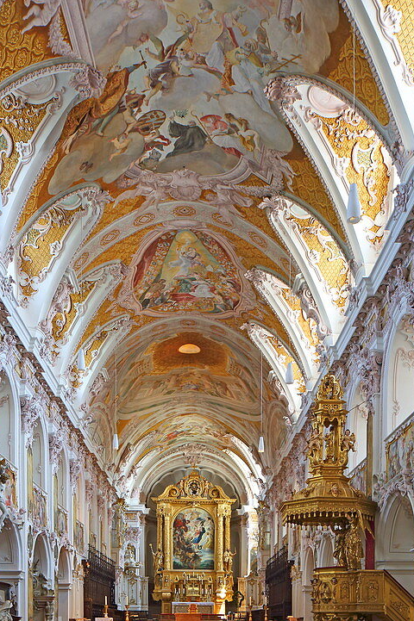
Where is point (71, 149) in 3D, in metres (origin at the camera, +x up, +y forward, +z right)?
(3.37, 21.44, -2.84)

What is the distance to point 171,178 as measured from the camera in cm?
2547

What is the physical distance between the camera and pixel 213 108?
72.6ft

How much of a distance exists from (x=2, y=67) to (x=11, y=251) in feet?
16.8

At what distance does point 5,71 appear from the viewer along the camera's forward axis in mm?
16989

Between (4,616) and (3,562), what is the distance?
3.06m

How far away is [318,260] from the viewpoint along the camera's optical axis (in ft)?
81.8

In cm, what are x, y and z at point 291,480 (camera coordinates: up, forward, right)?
(-594, 3577, 294)

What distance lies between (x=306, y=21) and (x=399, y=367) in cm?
660

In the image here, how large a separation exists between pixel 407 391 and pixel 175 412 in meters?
30.0

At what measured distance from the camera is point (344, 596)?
17691 millimetres

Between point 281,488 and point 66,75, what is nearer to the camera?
point 66,75

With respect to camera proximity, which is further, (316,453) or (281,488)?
(281,488)

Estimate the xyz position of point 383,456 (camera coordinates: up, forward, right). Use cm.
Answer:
(-279, 1942, 335)

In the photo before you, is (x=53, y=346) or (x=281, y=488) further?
(x=281, y=488)

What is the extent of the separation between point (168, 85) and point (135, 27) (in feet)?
8.39

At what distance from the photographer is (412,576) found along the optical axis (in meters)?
19.2

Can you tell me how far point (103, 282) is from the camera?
29.9 metres

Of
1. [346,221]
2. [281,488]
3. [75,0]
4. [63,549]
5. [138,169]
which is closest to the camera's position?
[75,0]

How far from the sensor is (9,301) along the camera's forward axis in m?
21.0

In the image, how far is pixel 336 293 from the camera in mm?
24874

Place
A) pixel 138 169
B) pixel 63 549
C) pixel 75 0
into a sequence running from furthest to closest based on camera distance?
1. pixel 63 549
2. pixel 138 169
3. pixel 75 0

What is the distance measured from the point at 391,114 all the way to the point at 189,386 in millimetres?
28898
